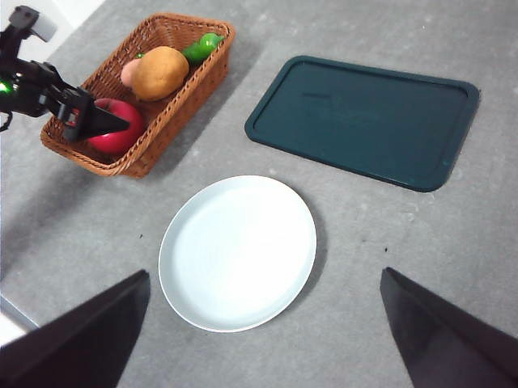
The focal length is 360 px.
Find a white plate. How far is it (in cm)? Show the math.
Pixel: (238, 248)
Edges: (177, 313), (296, 194)
Size in pixels = √((296 − 177)² + (313 − 194)²) = 168 px
True size ≈ 18.4 cm
Depth = focal length × true size / size in pixels = 360 × 18.4 / 168 = 39.4 cm
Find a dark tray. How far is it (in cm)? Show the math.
Pixel: (389, 125)
Edges: (271, 86), (462, 142)
Size in pixels = √((462 − 271)² + (142 − 86)²) = 199 px
True size ≈ 26.3 cm
Depth = focal length × true size / size in pixels = 360 × 26.3 / 199 = 47.6 cm
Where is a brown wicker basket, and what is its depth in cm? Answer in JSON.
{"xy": [173, 30], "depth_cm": 61.1}
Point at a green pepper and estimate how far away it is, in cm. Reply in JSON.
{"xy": [197, 52], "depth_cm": 55.0}
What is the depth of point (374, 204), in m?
0.409
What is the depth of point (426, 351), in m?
0.094
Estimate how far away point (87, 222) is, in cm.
50.9
